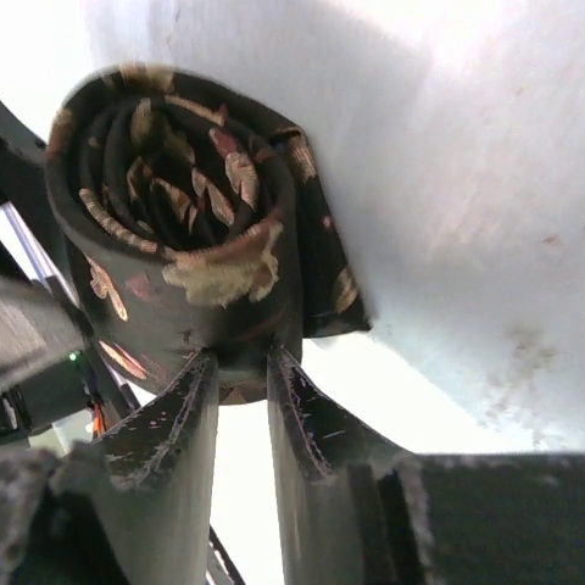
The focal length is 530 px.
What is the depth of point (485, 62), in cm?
9.7
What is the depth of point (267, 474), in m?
0.237
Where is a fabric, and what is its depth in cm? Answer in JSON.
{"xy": [207, 267], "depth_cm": 12.6}
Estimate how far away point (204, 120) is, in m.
0.152
